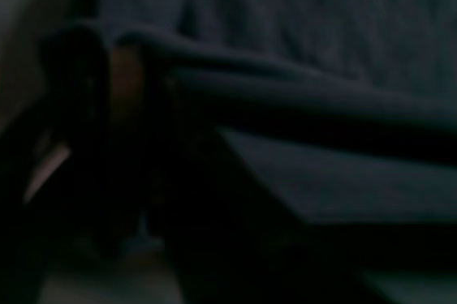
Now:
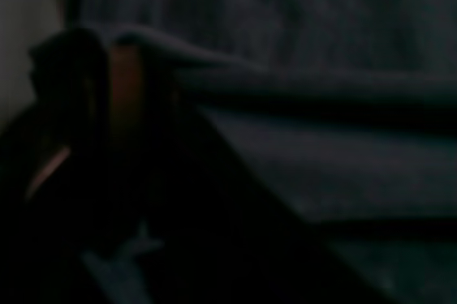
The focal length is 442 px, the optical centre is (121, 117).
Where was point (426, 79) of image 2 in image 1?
out of view
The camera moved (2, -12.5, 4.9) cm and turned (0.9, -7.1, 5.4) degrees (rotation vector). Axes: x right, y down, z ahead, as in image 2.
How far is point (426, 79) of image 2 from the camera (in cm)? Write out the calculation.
Match in image 1: out of view, so can't triangulate
Estimated depth ≈ 16.1 cm
